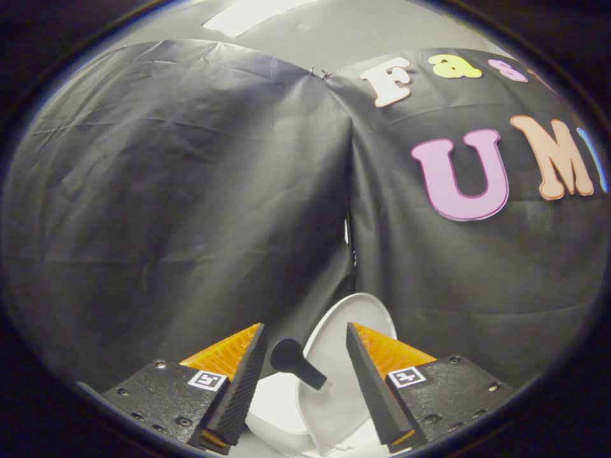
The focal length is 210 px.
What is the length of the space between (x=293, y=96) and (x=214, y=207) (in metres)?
0.666

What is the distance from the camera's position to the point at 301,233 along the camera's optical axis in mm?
486

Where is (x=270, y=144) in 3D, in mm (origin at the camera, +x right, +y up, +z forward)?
(-100, 271, 524)

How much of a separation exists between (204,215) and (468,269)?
26.36 inches

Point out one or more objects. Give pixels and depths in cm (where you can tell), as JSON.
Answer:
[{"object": "black cloth booth wall", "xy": [185, 191], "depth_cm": 36.8}, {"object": "light panel", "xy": [255, 16]}, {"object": "white toilet lid", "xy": [344, 357]}, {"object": "black knob handle", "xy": [294, 362]}]

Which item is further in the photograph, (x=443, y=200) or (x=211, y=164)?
(x=443, y=200)

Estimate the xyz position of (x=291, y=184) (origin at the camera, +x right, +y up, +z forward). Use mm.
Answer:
(-36, 128, 499)

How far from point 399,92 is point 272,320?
41.87 inches

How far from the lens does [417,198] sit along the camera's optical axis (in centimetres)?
56.7

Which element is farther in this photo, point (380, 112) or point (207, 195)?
point (380, 112)

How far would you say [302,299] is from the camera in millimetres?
457

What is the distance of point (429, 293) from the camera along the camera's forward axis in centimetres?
47.9

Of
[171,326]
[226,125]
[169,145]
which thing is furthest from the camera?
[226,125]

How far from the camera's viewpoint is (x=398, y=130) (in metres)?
0.642

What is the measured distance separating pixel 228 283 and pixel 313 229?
0.255 meters

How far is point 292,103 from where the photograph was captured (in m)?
0.659

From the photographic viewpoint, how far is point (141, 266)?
0.278 meters

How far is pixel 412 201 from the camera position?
57.5 cm
